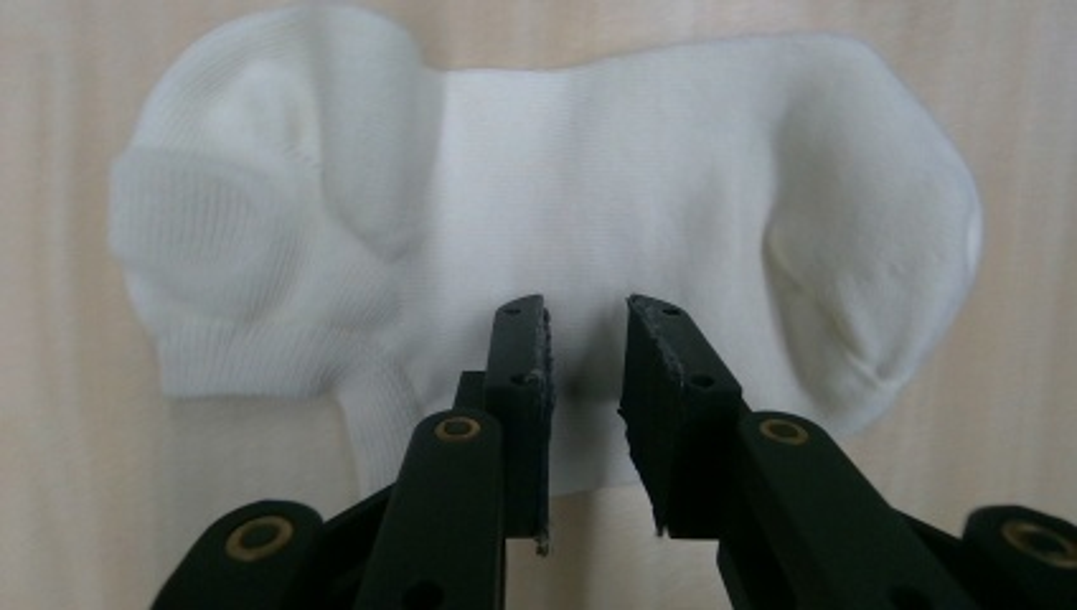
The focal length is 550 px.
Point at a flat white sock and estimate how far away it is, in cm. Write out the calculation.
Location: (572, 230)
Edges: (109, 233), (966, 288)
Size in pixels = sqrt((966 - 109)^2 + (288 - 233)^2) = 859 px
Actual size: about 17.5 cm
Depth = focal length * actual size / size in pixels = 550 * 17.5 / 859 = 11.2 cm
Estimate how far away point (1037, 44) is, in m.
0.116
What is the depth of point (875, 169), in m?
0.093
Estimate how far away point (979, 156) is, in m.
0.117
